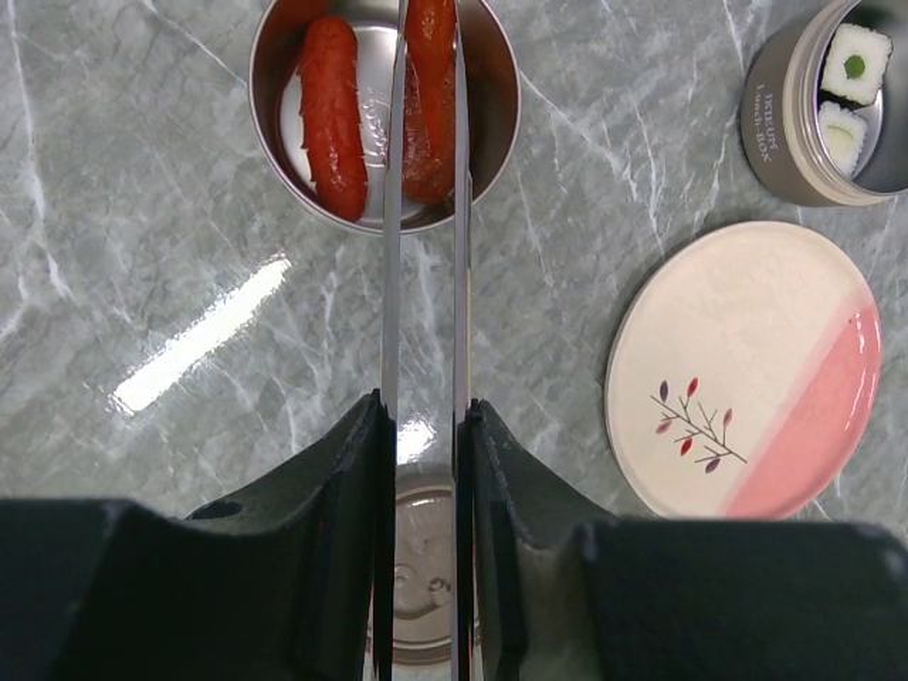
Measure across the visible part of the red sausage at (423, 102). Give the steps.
Actual span ≈ 1.8 cm
Opposite edges: (405, 102), (455, 103)
Apparent span = √((455 - 405)² + (103 - 102)²) = 50 px
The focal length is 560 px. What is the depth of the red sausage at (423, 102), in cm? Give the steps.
Depth = focal length · actual span / apparent span = 560 · 1.8 / 50 = 20.2 cm
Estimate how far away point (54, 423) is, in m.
0.279
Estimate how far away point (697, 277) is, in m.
0.344
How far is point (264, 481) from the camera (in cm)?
9.0
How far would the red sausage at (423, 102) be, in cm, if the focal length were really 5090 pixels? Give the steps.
Depth = focal length · actual span / apparent span = 5090 · 1.8 / 50 = 183.2 cm
